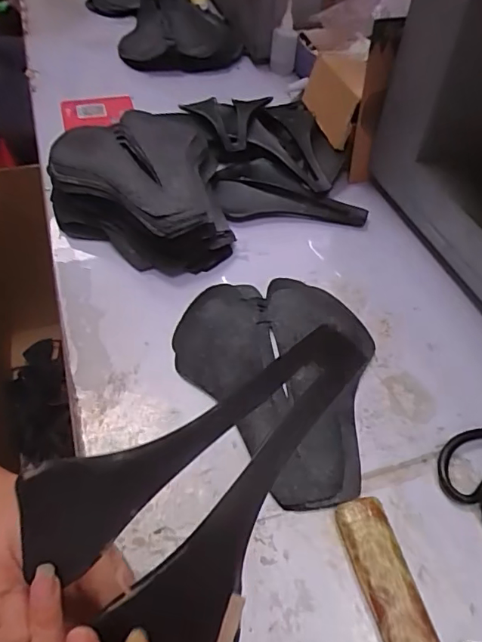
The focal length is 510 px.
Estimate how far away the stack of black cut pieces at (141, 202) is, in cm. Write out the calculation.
Edges: (54, 216), (224, 216)
True span ≈ 22.8 cm
Span in pixels = 224 - 54 = 170 px
Depth = focal length × true span / span in pixels = 510 × 22.8 / 170 = 68.4 cm
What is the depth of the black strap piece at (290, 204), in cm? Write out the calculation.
Edges: (219, 204), (367, 210)
True span ≈ 20.3 cm
Span in pixels = √((367 - 219)² + (210 - 204)²) = 148 px
Depth = focal length × true span / span in pixels = 510 × 20.3 / 148 = 70.0 cm
